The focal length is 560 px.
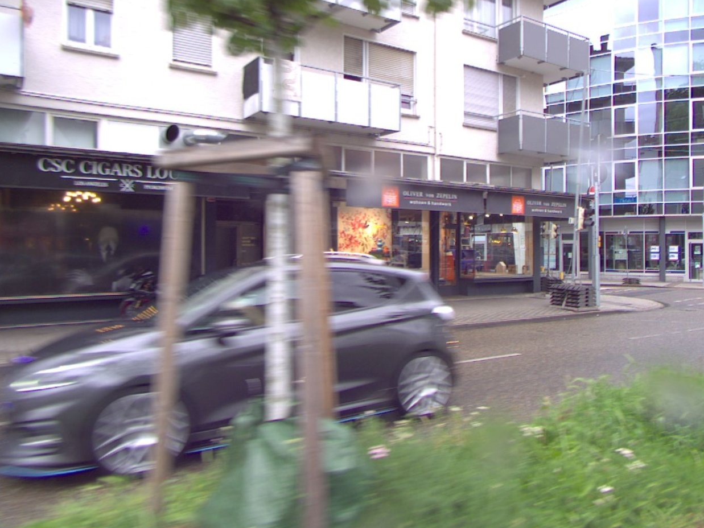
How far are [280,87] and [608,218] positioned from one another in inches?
1363

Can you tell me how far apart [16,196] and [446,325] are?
9558 millimetres

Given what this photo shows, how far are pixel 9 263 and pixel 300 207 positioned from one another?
1100 cm

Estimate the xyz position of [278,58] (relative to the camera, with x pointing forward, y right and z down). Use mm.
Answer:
(2308, -310, -825)

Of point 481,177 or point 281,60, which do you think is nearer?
point 281,60

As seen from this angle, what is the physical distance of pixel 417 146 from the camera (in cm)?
1649

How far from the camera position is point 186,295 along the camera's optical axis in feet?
7.73

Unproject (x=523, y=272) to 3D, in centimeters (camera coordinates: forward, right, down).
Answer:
(1930, 585, 26)

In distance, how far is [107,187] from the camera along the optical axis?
968cm

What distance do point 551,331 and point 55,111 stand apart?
426 inches

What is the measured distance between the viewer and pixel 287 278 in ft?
7.49

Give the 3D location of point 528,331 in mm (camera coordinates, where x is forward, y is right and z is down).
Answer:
(10995, 3416, 1251)

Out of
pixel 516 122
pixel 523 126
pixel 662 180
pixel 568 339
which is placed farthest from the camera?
pixel 662 180

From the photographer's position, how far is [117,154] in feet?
31.7

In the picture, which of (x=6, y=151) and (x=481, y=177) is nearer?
(x=6, y=151)

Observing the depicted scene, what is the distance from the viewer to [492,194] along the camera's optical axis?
49.7 ft

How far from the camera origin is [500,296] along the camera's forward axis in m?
17.3

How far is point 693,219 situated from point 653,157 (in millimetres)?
3996

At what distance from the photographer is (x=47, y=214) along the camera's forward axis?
11.2 meters

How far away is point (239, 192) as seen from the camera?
11102 mm

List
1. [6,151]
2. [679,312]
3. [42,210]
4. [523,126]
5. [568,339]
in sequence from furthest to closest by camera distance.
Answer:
[523,126] > [679,312] > [42,210] > [568,339] > [6,151]

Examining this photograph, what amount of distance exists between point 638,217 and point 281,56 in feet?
113
